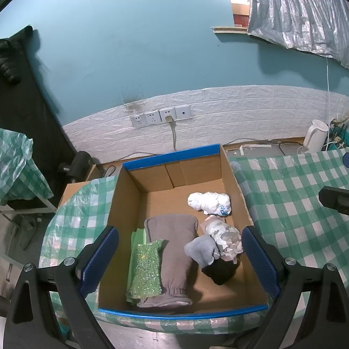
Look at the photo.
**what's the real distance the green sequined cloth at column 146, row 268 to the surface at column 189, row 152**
Roughly 9.4 inches.

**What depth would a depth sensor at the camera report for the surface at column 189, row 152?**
Roughly 13.4 inches.

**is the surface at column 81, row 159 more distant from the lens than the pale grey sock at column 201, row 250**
Yep.

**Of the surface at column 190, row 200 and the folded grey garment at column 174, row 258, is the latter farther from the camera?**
Nope.

